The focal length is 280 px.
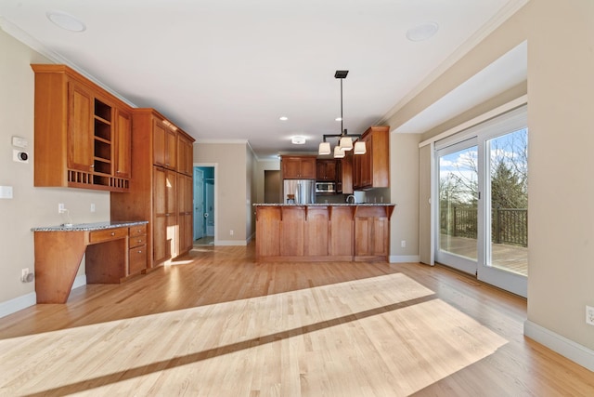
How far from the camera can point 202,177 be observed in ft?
30.0

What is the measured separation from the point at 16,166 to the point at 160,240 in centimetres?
219

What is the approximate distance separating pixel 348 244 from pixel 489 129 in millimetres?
2769

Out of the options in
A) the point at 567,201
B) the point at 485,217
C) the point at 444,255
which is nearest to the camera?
the point at 567,201

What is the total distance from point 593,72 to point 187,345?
3.15 meters

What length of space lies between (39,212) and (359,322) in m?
3.39

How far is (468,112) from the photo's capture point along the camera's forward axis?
12.9 ft

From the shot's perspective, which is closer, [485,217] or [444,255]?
[485,217]

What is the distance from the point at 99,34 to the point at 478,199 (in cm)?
472

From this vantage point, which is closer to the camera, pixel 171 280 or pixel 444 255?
pixel 171 280

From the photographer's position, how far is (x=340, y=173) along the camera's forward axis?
340 inches

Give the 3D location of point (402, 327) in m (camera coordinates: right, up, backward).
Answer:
(0.87, -1.06, -2.34)

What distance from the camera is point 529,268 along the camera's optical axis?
6.98 ft

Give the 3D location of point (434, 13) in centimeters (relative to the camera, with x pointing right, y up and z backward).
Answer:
(115, 155, -238)

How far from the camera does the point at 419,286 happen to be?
3533mm

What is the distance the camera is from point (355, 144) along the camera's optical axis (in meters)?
4.04

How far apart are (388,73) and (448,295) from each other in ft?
8.88

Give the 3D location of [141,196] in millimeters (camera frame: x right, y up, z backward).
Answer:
(-2339, 28, -4266)

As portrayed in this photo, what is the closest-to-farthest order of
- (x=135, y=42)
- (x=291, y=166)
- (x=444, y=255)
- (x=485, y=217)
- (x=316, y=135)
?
1. (x=135, y=42)
2. (x=485, y=217)
3. (x=444, y=255)
4. (x=316, y=135)
5. (x=291, y=166)

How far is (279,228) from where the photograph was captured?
515 centimetres

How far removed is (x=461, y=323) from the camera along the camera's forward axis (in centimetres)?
242

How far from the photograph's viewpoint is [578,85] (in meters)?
1.79
